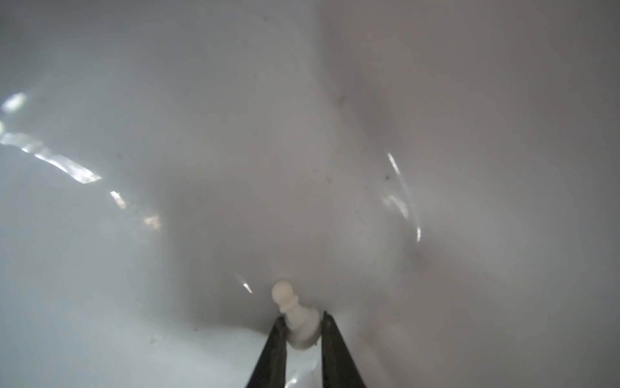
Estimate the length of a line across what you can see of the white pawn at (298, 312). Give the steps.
Physical size ≈ 2.7 cm
Edges: (288, 282), (310, 345)
Size in pixels = sqrt((310 - 288)^2 + (345 - 282)^2) = 67 px
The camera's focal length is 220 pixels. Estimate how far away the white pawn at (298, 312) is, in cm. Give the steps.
Distance = focal length * physical size / size in pixels = 220 * 2.7 / 67 = 8.9 cm
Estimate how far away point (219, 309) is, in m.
0.084
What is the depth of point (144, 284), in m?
0.072
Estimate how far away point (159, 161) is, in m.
0.062
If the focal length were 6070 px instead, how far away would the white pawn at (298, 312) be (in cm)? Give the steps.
Distance = focal length * physical size / size in pixels = 6070 * 2.7 / 67 = 244.6 cm
